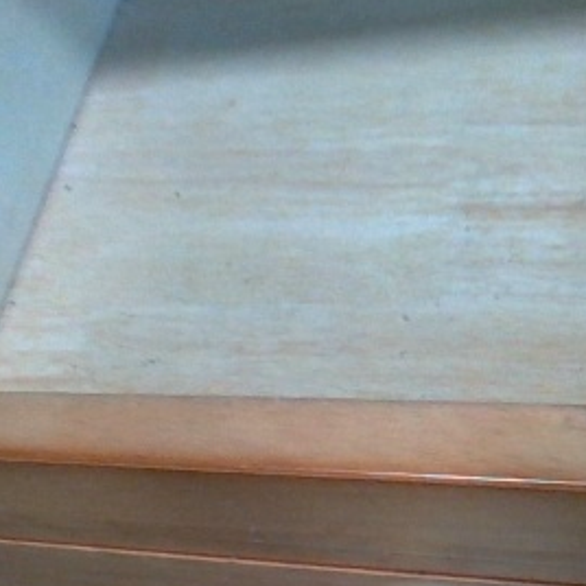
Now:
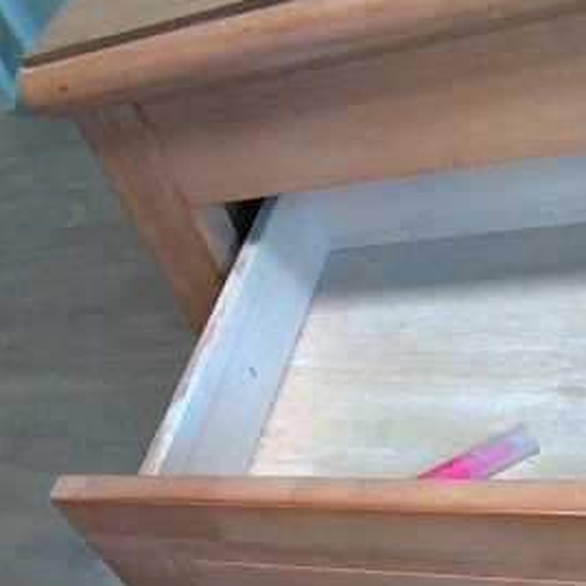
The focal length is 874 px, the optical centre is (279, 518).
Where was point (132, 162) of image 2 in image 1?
out of view
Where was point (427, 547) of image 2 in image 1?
[218, 524]
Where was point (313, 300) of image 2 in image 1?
[96, 71]
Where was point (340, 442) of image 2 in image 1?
[126, 297]
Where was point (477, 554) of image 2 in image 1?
[314, 536]
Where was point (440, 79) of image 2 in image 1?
out of view
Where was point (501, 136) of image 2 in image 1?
out of view
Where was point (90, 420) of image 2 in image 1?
out of view
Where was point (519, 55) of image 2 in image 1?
out of view
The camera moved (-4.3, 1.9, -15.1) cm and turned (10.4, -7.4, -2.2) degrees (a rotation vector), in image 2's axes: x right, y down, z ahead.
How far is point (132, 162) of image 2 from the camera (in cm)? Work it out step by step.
In image 1: out of view, so can't triangulate
Estimated depth ≈ 43.5 cm
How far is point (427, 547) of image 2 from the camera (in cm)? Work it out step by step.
In image 1: (218, 524)
Lens distortion: small
Corrected for the turn = (218, 524) rotated by (-10.4, 7.4, 2.2) degrees = (328, 685)
Disparity in y = 685 - 547 = 138 px
Pixels from centre = 685 - 518 = 167 px
Depth = (focal length · move down - pixels from centre · move ahead) / disparity = (874 · 1.9 - 167 · (-15.1)) / 138 = (1660.6 - (-2521.7)) / 138 = 4182.3 / 138 = 30.3 cm
